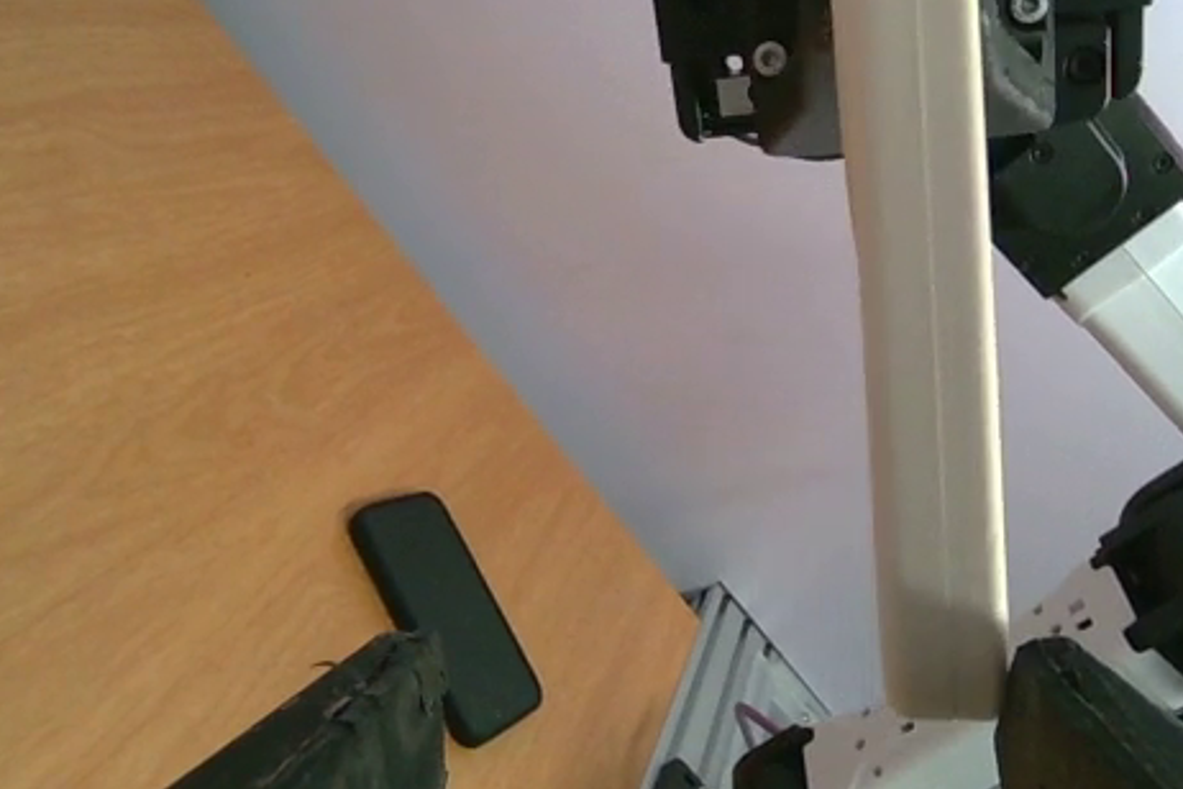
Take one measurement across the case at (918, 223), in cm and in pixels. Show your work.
True size ~ 1.2 cm
Edges: (853, 226), (986, 220)
Size in pixels = sqrt((986 - 853)**2 + (226 - 220)**2) = 133 px
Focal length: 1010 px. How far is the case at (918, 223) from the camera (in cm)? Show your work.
Depth = focal length * true size / size in pixels = 1010 * 1.2 / 133 = 9.1 cm
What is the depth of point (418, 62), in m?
0.78
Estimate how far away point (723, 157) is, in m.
0.76
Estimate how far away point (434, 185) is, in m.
0.81
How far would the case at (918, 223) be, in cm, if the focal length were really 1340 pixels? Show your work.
Depth = focal length * true size / size in pixels = 1340 * 1.2 / 133 = 12.1 cm
